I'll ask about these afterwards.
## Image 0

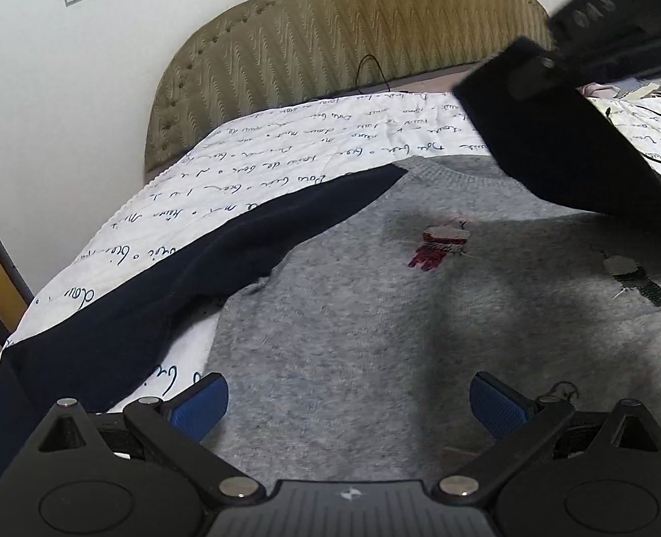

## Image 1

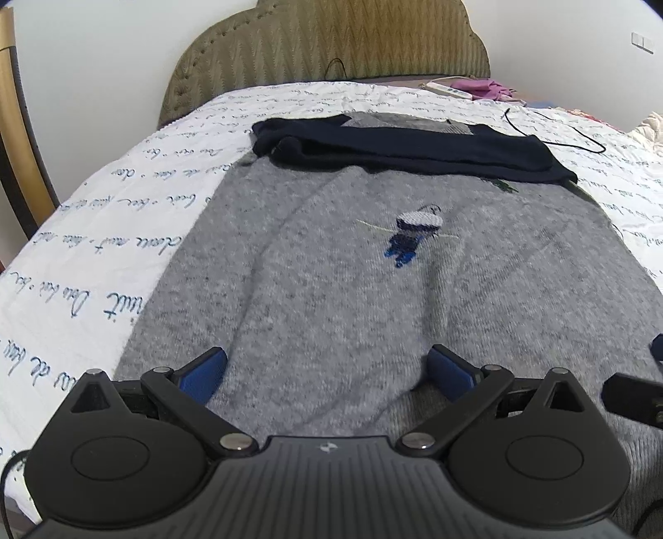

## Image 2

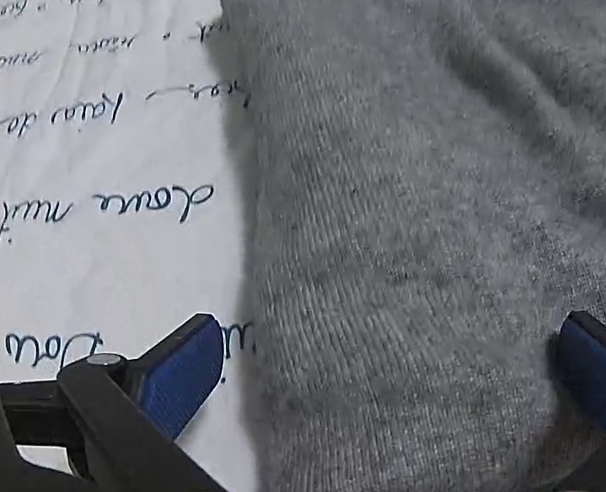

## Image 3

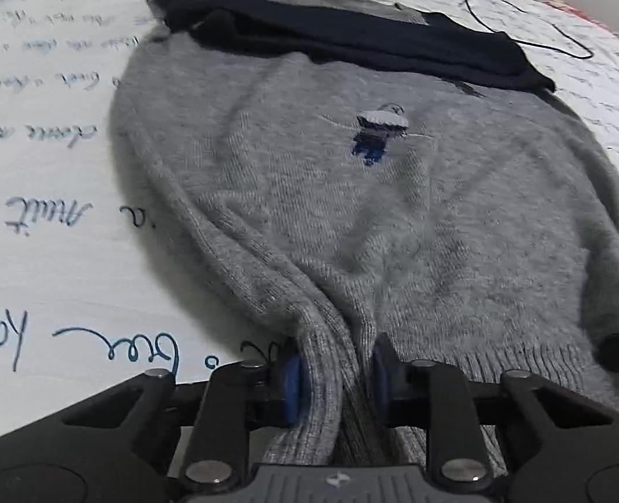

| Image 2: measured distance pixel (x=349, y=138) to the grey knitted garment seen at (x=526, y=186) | 57 mm |
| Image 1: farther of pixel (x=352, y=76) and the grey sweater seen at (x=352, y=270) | pixel (x=352, y=76) |
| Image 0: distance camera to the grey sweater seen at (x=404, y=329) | 202 mm |
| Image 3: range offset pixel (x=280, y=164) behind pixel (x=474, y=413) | 156 mm |
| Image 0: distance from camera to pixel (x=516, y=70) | 169 mm |
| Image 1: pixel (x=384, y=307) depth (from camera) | 169 mm |
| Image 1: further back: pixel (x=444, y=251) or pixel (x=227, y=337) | pixel (x=444, y=251) |
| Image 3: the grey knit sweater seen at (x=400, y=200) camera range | 228 mm |
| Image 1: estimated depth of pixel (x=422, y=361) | 141 mm |
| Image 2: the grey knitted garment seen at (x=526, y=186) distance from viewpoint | 184 mm |
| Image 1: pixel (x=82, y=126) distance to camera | 636 mm |
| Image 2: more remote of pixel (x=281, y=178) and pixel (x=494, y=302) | pixel (x=281, y=178) |
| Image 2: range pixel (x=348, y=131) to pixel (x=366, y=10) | 90 mm |
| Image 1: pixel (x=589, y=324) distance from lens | 145 mm |
